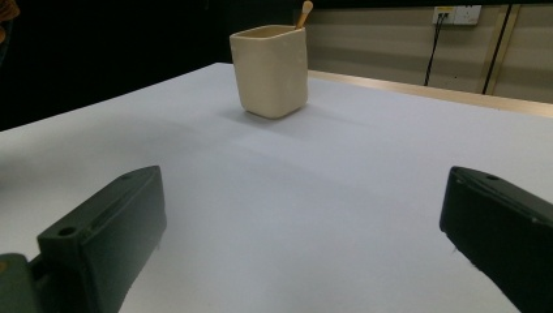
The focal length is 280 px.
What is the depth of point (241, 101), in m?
0.41
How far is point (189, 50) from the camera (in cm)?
100.6
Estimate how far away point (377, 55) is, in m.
1.45
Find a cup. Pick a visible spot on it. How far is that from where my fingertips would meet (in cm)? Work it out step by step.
Where the fingertips would meet: at (298, 177), depth ≈ 11.2 cm
Cup: at (268, 47), depth ≈ 33.6 cm
Ahead = object depth - fingertip depth = 33.6 - 11.2 = 22.4 cm
Right of the fingertips ≈ -1.8 cm
Down from the fingertips ≈ -13.8 cm
Distance = √(ahead² + right² + down²) = √(22.4² + (-1.8)² + (-13.8)²) = 26.4 cm
